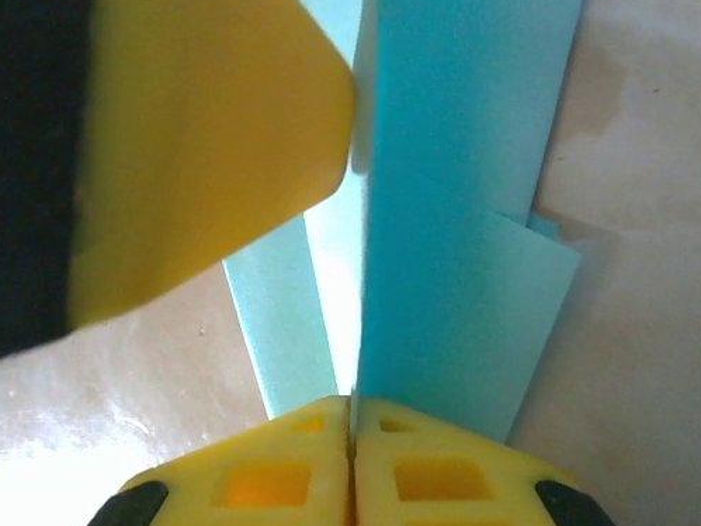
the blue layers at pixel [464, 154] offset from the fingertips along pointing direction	11 mm
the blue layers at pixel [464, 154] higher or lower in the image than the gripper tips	higher
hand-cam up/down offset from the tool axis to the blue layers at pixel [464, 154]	44 mm up
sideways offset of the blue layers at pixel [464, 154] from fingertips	17 mm to the right
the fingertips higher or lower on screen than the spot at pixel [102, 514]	higher
